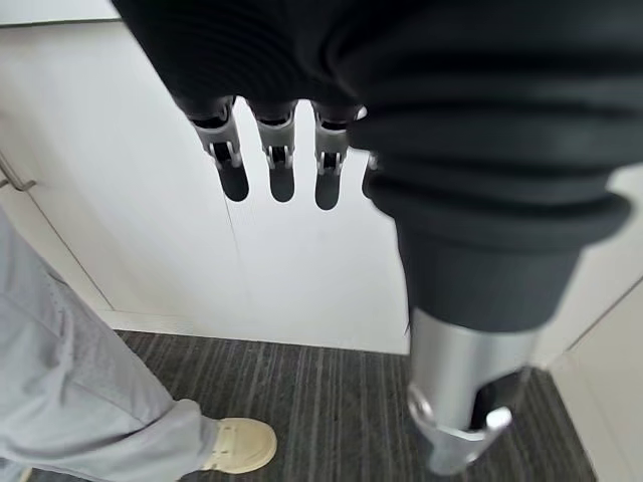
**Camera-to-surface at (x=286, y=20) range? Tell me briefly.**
Looks like 57 millimeters.

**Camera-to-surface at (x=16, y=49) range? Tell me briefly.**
Looks like 419 millimeters.

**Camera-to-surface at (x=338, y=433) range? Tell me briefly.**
Looks like 708 millimeters.

